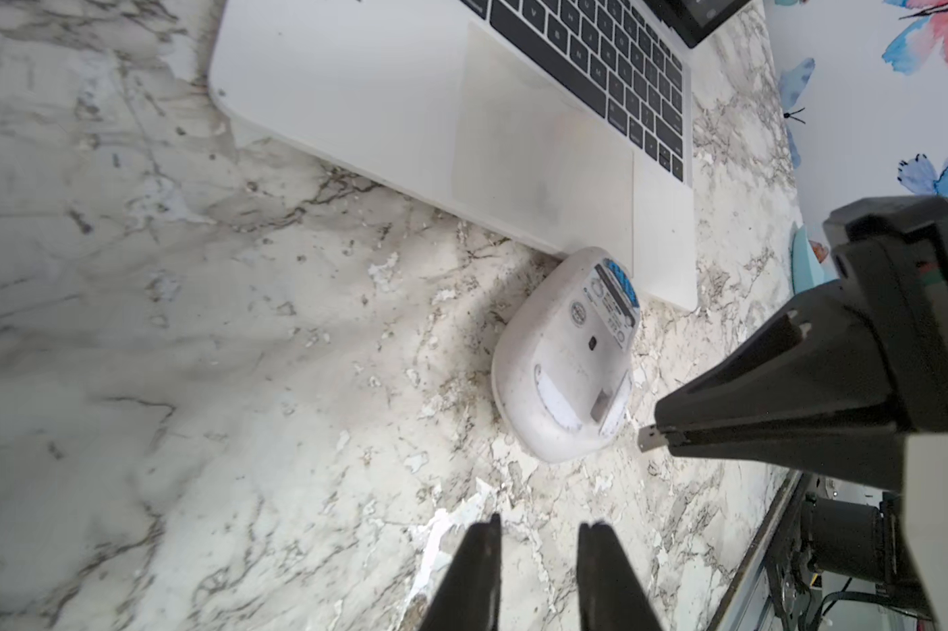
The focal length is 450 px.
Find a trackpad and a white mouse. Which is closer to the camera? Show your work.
Trackpad: pixel (543, 159), depth ≈ 23.8 cm
White mouse: pixel (561, 358), depth ≈ 19.0 cm
Compare the depths: 19.0 < 23.8
Closer to the camera: white mouse
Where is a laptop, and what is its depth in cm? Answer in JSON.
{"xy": [462, 30], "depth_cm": 20.9}
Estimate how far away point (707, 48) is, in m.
0.447
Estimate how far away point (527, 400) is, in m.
0.177
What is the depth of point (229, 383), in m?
0.134
